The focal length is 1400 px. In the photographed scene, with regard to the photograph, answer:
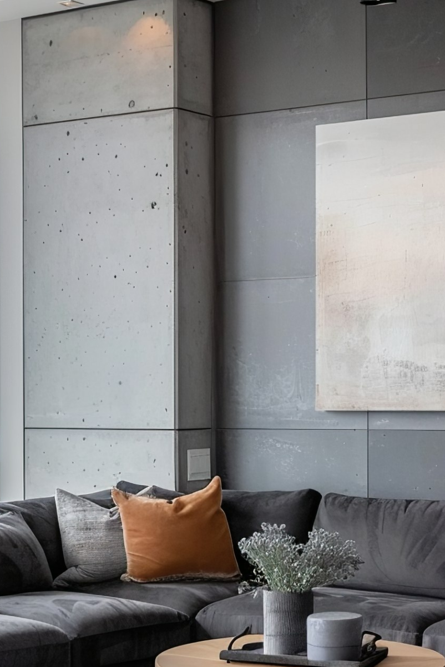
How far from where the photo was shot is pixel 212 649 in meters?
4.13

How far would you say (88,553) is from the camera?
228 inches

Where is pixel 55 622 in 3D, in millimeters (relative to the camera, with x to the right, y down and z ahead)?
(-588, 1018, 4879)

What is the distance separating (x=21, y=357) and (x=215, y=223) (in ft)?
4.00

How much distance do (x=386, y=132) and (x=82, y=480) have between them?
7.27ft

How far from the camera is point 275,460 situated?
654cm

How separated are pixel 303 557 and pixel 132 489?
2.28 m

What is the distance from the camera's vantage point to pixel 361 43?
20.9ft

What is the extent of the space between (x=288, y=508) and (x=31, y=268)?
1.93 meters

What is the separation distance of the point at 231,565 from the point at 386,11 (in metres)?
2.52

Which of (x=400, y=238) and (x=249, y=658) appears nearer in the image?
(x=249, y=658)

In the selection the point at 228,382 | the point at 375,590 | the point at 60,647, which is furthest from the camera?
the point at 228,382

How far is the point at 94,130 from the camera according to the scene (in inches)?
270

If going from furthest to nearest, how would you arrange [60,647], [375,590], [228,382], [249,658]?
[228,382], [375,590], [60,647], [249,658]

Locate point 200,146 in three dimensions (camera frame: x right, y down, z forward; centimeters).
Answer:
(-10, -89, 674)

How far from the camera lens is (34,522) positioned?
587 centimetres

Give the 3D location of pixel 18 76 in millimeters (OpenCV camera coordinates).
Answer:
(-1029, -1291, 7185)

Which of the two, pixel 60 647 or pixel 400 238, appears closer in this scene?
pixel 60 647

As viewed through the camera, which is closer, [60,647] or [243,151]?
[60,647]

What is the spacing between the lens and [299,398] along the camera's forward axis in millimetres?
6467

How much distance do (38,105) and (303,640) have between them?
12.6 feet

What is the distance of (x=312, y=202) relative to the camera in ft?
21.2

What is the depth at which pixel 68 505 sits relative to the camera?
5926 mm
